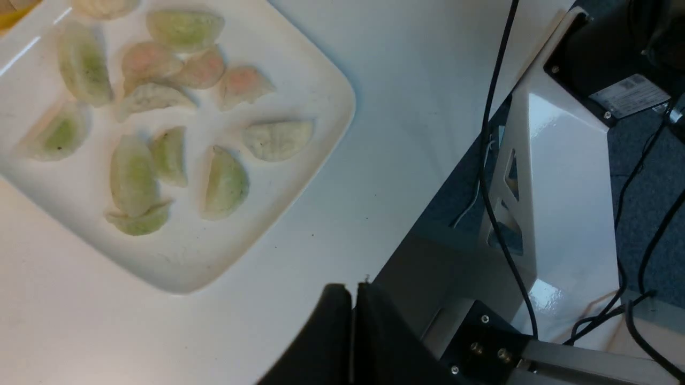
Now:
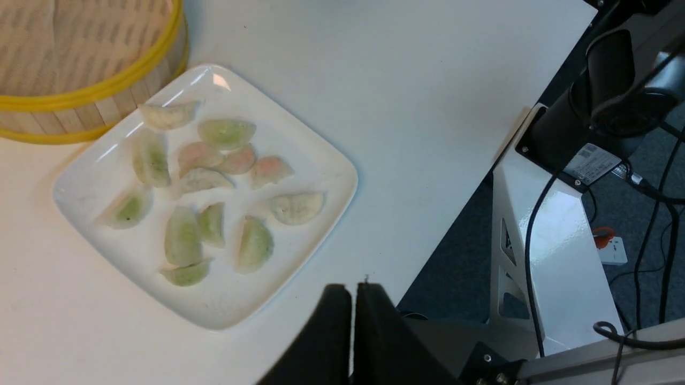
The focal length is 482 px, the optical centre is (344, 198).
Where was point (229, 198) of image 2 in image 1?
[191, 120]
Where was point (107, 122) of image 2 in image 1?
[19, 6]
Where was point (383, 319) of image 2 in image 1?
on the gripper
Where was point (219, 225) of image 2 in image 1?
[179, 160]
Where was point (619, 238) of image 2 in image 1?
hidden
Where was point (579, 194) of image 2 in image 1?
[606, 129]
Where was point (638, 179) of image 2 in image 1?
[676, 117]
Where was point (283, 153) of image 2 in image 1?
[261, 62]
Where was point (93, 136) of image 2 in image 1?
[3, 25]
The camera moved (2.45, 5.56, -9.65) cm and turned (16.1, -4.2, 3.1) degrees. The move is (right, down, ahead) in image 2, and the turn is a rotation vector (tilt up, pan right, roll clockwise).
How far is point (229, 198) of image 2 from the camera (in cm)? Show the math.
Same point in image 1: (191, 120)
Lens distortion: small
With the camera's turn undone = (191, 120) rotated by (-16.1, 4.2, -3.1) degrees = (229, 264)
Shift in y = 264 − 198 = 66 px
Pixels from centre = 264 − 198 = 66 px
Depth = (focal length × move down − pixels from centre × move ahead) ÷ shift = (482 × 5.56 − 66 × (-9.65)) ÷ 66 = (2679.92 − (-636.9)) ÷ 66 = 3316.82 ÷ 66 = 50.3 cm
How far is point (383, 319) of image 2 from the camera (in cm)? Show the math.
Same point in image 1: it moves with the camera, so can't triangulate
Depth by eye ≈ 9.5 cm
